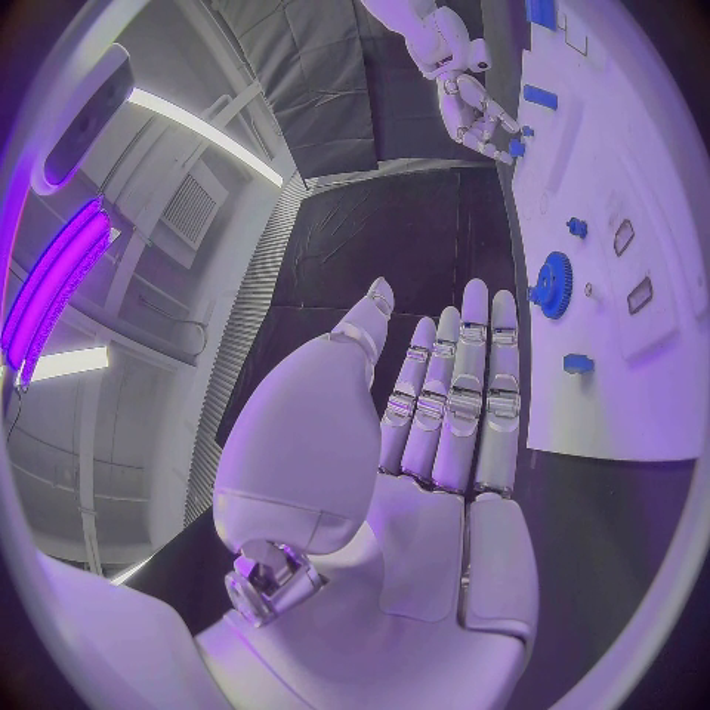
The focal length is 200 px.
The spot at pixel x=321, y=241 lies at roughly 1.1 m from the camera.
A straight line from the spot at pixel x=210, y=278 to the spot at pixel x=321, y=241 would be 1.5 m long.
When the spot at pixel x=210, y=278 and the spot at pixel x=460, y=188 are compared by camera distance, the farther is the spot at pixel x=210, y=278.
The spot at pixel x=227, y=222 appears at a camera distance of 1.8 m.
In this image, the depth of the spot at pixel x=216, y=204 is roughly 1.7 m.
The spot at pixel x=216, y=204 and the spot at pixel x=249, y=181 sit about 0.6 m from each other.
